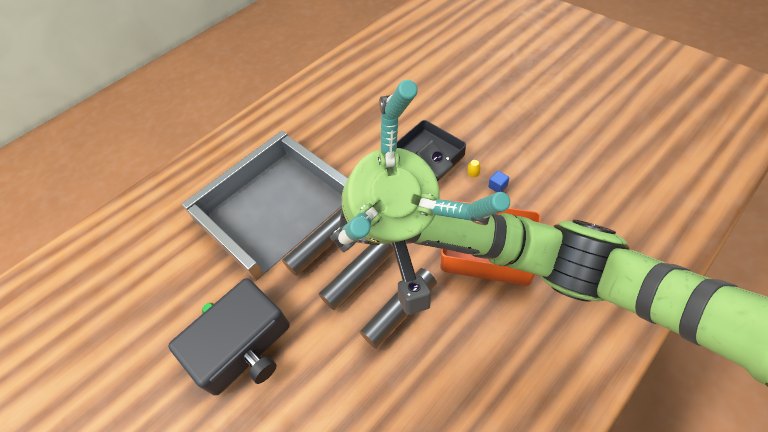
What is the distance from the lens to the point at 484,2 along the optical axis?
4.169 feet

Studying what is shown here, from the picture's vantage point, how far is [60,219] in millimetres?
2041

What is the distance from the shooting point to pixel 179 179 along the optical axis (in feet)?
3.198

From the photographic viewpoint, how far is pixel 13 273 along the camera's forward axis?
34.18 inches

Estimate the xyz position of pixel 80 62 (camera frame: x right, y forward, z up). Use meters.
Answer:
(-1.652, 2.412, 0.836)

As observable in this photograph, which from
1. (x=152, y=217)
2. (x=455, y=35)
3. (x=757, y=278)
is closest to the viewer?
(x=152, y=217)

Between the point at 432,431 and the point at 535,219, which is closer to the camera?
the point at 432,431

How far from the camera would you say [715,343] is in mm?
408

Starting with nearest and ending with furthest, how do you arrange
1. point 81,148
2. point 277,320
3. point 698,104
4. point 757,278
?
point 277,320 < point 698,104 < point 757,278 < point 81,148

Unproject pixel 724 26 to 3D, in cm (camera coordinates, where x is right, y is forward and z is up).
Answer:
(188.7, 245.5, 105.0)

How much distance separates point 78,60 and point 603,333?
2.818 metres

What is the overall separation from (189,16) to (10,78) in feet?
3.265

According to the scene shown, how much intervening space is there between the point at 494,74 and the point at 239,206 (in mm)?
682

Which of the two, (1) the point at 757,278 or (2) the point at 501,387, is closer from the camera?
(2) the point at 501,387

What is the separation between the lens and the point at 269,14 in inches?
113.44

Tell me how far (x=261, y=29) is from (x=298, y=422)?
2666 mm

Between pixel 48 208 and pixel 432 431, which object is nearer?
pixel 432 431

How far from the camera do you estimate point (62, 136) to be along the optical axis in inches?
93.07

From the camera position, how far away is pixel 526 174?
2.980 feet

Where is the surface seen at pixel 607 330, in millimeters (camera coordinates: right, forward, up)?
(361, 716, -185)

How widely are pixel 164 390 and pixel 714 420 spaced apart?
61.95 inches

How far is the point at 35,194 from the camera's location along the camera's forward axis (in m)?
2.141

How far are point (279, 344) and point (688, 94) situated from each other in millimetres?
1026
